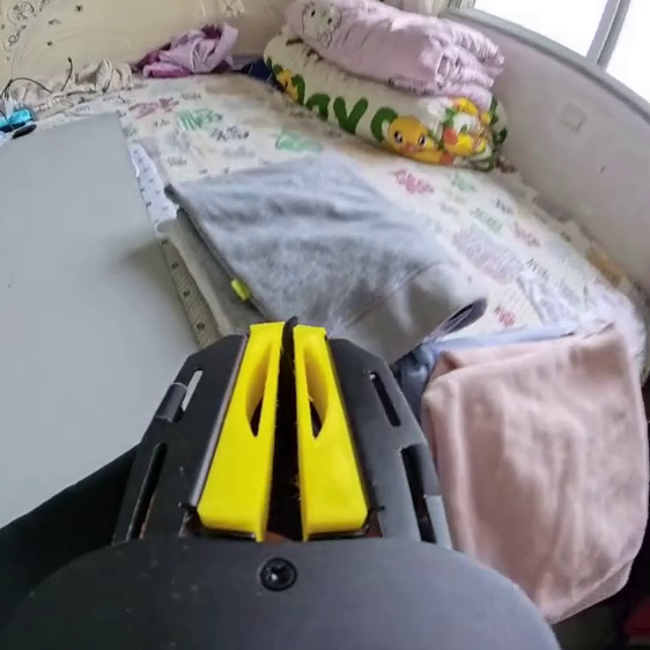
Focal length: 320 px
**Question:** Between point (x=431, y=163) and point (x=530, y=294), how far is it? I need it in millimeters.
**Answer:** About 617 millimeters apart.

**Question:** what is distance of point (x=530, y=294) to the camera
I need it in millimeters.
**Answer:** Depth: 698 millimeters.

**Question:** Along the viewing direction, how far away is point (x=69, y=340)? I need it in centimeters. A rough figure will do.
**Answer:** Its depth is about 37 centimeters.

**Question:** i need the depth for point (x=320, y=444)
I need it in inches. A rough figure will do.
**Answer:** Around 3 inches.

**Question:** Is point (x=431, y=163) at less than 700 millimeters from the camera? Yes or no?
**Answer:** no

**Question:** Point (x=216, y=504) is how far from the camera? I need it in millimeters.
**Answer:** Roughly 61 millimeters.

